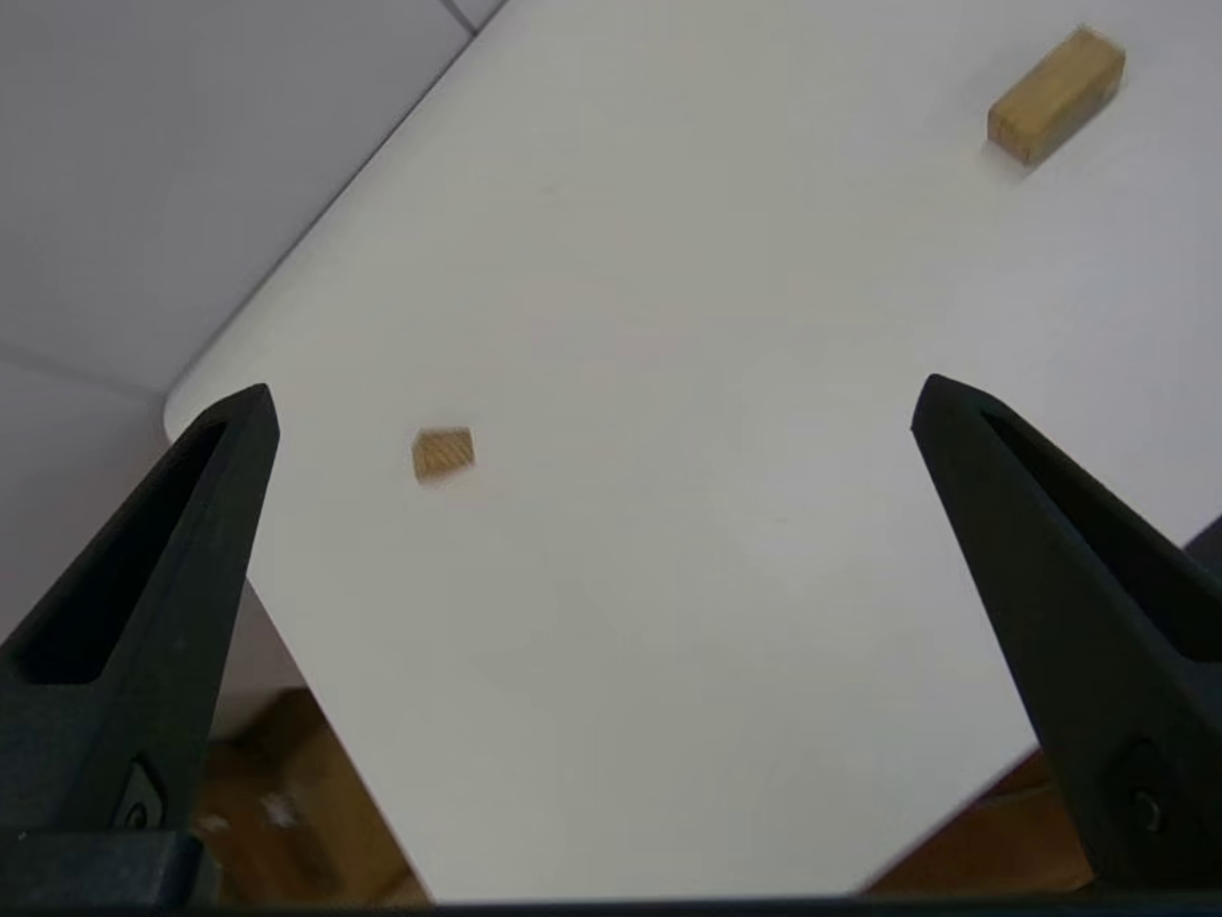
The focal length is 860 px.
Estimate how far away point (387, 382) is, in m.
0.644
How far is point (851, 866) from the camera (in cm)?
44.4
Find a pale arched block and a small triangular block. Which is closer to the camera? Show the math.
Pale arched block: at (1055, 94), depth ≈ 44.4 cm
Small triangular block: at (444, 453), depth ≈ 59.9 cm
Compare the depths: 44.4 < 59.9
Closer: pale arched block
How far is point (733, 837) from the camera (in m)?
0.472
